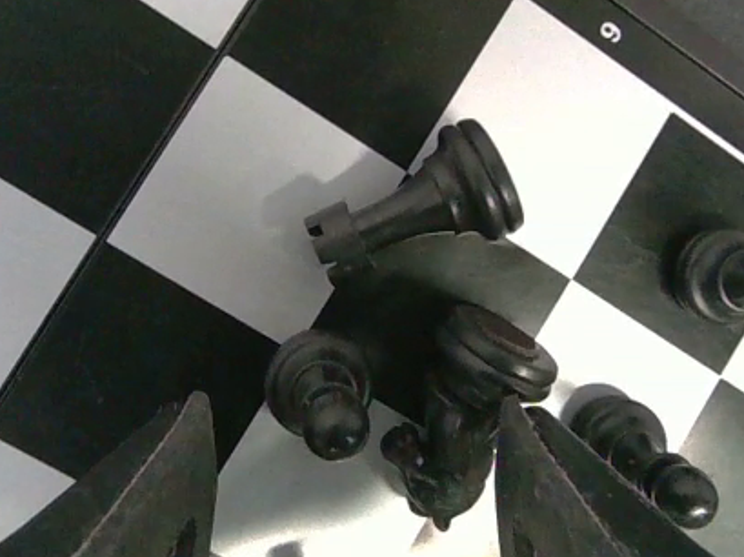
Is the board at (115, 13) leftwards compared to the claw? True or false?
True
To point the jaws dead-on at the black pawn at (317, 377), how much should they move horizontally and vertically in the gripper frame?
Left: 0.006m and up: 0.008m
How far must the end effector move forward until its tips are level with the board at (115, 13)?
~0.029m
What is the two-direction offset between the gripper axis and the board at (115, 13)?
Left: 0.035m and up: 0.051m
